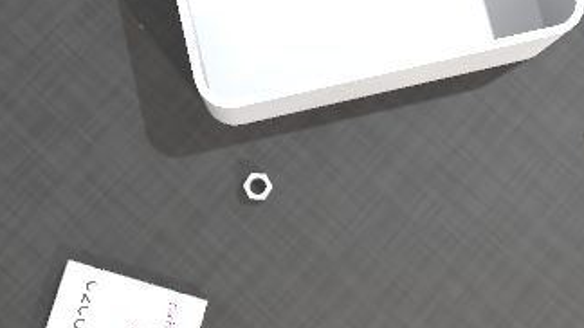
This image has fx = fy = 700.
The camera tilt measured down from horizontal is 83°.
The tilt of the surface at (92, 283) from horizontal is 0°.
